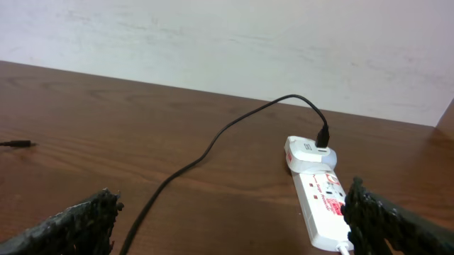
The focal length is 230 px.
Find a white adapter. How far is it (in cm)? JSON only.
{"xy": [311, 160], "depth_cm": 33.1}
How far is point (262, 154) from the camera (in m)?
0.408
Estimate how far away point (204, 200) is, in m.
0.305
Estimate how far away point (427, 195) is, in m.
0.361
